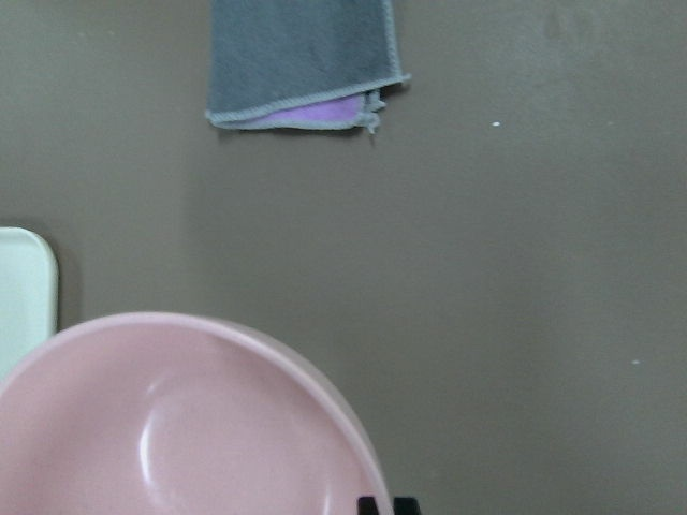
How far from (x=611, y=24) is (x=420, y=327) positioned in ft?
0.68

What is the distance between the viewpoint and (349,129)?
32.4cm

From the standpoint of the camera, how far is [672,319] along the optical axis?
0.890 feet

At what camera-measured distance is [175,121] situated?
36.0cm

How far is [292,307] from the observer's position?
0.33 m

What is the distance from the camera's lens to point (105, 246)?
37.3 cm

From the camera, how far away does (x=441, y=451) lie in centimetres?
30.3

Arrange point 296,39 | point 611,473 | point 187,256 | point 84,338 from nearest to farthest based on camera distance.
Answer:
point 84,338 < point 611,473 < point 296,39 < point 187,256

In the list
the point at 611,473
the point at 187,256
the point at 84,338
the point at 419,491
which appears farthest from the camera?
the point at 187,256

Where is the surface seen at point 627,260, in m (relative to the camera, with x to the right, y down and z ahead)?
(0.158, 0.002, 0.278)

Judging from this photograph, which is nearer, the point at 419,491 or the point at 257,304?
the point at 419,491

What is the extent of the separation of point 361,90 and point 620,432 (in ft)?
0.83

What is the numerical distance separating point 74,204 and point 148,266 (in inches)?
3.25

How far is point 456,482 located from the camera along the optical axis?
0.985ft

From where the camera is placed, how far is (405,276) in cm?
31.2

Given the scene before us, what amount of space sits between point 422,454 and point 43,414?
20.8 cm

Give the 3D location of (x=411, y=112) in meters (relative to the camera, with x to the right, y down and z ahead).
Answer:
(0.042, -0.091, 0.313)

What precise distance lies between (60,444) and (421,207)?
0.23 meters

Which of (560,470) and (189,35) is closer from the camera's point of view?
(560,470)

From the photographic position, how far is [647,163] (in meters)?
0.28

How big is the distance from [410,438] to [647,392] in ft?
0.45

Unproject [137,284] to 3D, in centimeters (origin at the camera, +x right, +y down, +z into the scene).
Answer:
(-15.2, 2.1, 36.4)

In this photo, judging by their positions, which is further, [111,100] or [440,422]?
[111,100]
